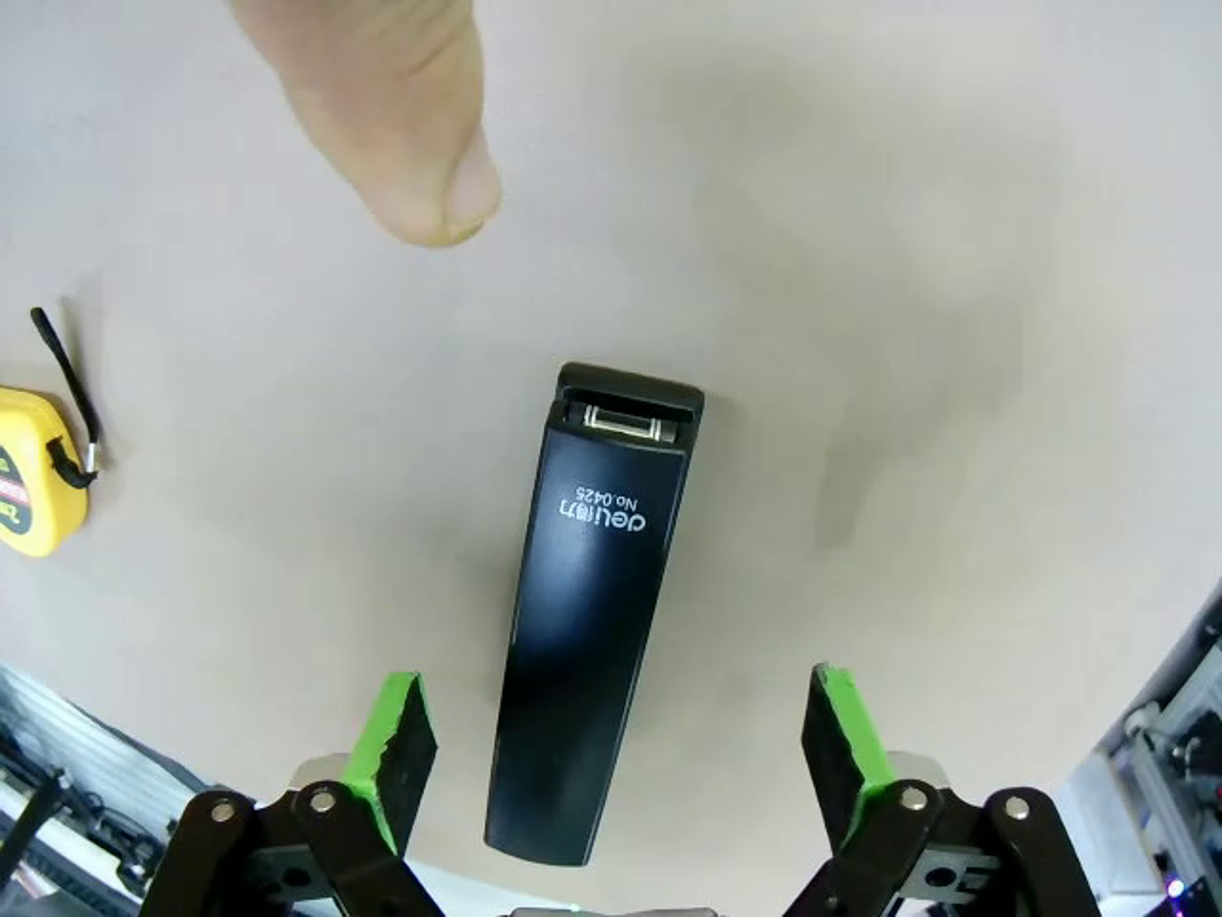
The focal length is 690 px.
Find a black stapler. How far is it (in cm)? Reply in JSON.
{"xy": [594, 631], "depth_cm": 13.3}
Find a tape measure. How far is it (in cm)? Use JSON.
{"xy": [33, 499], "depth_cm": 17.0}
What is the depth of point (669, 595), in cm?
18.0
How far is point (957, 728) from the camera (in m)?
0.19
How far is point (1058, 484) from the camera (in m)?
0.15
